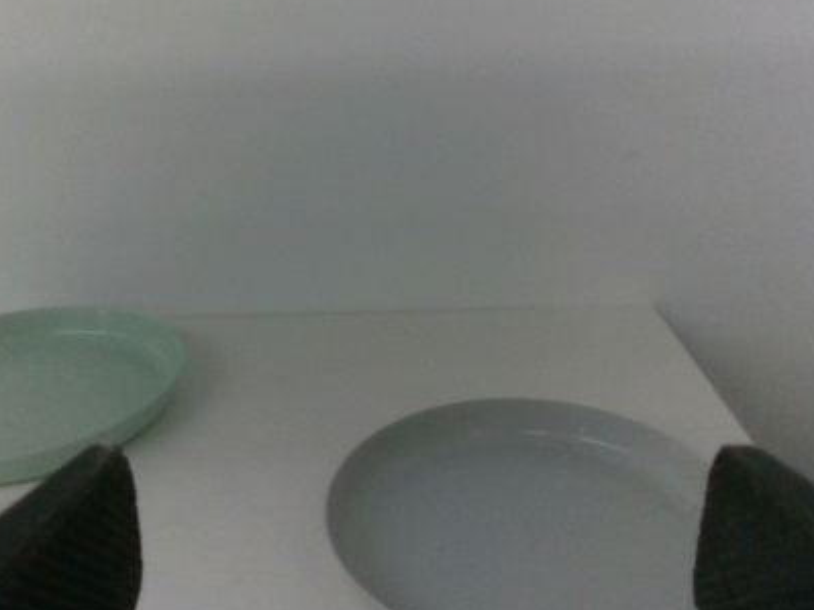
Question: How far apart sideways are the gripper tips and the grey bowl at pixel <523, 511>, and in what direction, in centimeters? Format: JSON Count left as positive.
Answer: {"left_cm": -6}

